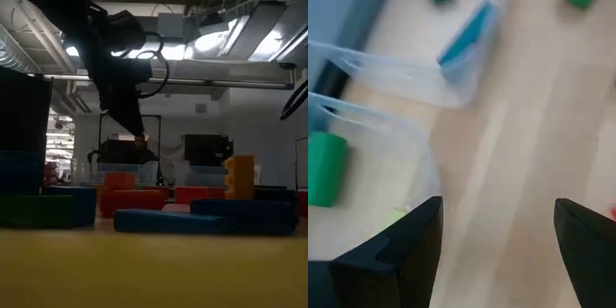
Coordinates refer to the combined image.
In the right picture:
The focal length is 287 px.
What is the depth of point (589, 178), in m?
0.23
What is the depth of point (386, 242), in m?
0.07
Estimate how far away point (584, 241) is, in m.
0.08
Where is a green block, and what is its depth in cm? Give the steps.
Position in the image: (319, 169)
Endpoints: (314, 205), (331, 133)
Apparent size = √((331 - 314)² + (205 - 133)²) = 74 px
Physical size ≈ 6.1 cm
Depth = focal length · physical size / apparent size = 287 · 6.1 / 74 = 23.7 cm
